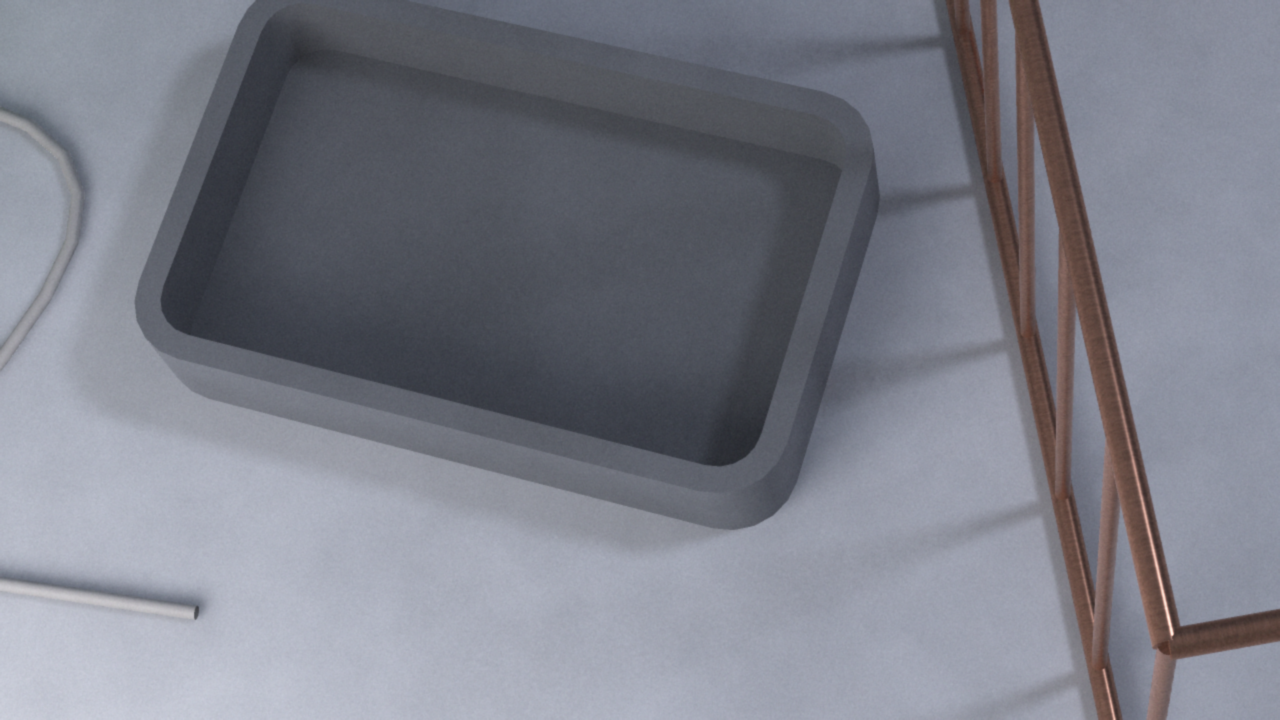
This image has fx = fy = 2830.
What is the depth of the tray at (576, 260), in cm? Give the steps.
Real span ≈ 18.3 cm
Opposite edges: (186, 160), (842, 329)
Apparent span = √((842 - 186)² + (329 - 160)²) = 677 px
Distance = focal length × real span / apparent span = 2830 × 18.3 / 677 = 76.5 cm
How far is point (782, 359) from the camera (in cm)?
75.4
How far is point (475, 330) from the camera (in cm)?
76.8
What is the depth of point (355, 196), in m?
0.788
